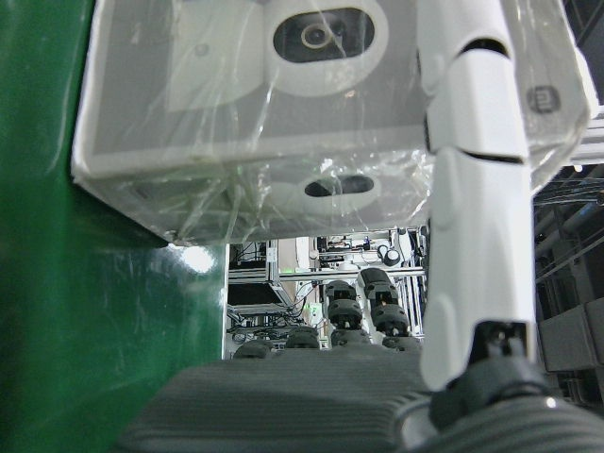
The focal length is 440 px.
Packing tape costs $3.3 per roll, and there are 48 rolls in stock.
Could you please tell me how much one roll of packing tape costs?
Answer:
One roll of packing tape costs $3.3.
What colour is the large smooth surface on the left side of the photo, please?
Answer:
The large smooth surface on the left is green.
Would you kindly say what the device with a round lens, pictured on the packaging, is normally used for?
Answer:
Capturing video or images
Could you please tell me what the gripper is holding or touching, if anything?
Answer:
A plastic-wrapped box
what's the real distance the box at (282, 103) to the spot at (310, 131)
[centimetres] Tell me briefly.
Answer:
Taking depth into account, the box at (282, 103) and the spot at (310, 131) are 1.2 cm apart.
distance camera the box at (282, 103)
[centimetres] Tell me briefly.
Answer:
Along the camera's viewing axis, the box at (282, 103) is 10.5 cm out.
